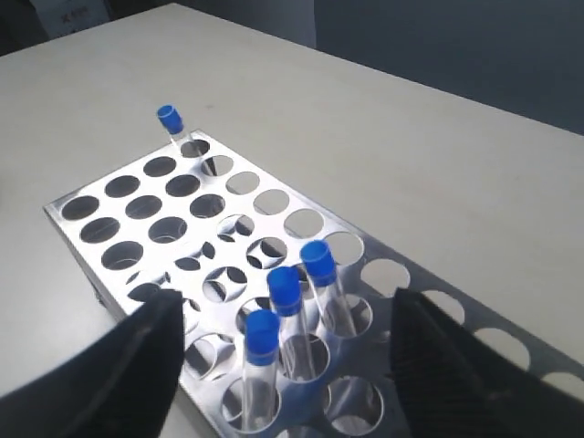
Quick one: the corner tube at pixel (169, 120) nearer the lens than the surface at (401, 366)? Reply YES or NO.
NO
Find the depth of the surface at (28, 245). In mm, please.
365
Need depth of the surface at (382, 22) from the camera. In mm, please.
904
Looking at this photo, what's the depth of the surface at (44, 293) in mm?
323
